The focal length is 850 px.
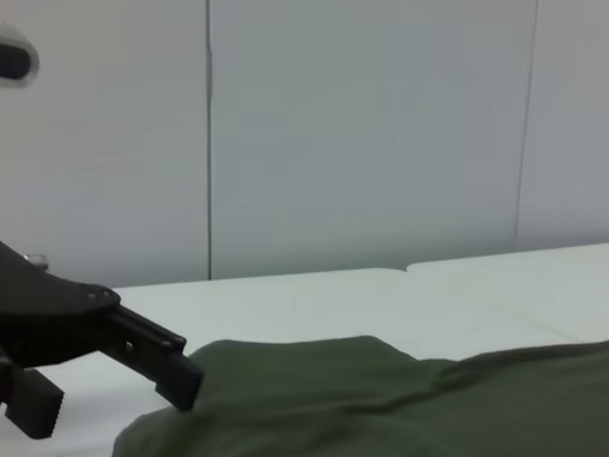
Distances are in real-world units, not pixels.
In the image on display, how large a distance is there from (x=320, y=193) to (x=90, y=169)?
0.805 ft

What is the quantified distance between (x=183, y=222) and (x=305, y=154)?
148mm

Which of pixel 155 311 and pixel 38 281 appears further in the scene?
pixel 155 311

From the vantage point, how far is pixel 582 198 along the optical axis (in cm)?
106.3

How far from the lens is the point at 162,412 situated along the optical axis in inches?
19.58

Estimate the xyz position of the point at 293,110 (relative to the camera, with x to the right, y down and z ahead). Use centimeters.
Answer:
(-1.1, -12.2, 89.7)

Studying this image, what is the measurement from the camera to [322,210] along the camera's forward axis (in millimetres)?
932

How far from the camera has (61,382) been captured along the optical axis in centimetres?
56.4

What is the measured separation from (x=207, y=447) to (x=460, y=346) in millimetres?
274

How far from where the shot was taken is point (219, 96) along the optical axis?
863 mm

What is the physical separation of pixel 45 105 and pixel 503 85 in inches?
19.85

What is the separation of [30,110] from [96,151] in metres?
0.070

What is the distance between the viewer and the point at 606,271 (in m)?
0.927

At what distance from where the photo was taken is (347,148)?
92.9 cm

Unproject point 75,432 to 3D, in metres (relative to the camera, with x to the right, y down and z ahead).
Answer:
(-0.132, 0.118, 0.488)

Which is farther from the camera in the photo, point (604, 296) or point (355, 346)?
point (604, 296)

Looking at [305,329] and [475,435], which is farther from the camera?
[305,329]

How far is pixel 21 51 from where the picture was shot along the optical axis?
0.460 meters

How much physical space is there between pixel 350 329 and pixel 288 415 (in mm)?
214

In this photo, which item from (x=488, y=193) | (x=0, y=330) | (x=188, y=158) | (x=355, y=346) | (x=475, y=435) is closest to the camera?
(x=0, y=330)

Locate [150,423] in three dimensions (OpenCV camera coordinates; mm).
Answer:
(-87, 111, 479)

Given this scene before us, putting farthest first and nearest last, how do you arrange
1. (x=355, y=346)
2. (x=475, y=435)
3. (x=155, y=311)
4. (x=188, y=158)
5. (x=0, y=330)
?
(x=188, y=158)
(x=155, y=311)
(x=355, y=346)
(x=475, y=435)
(x=0, y=330)

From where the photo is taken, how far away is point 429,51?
3.095 feet
